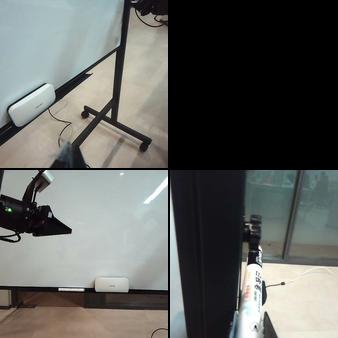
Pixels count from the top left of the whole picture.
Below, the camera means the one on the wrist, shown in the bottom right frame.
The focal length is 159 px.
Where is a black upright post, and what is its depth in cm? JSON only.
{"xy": [210, 258], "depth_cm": 8.4}
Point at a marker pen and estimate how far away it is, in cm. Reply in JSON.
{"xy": [254, 286], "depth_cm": 12.0}
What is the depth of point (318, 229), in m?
1.627
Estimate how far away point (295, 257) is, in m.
1.765
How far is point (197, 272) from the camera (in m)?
0.092
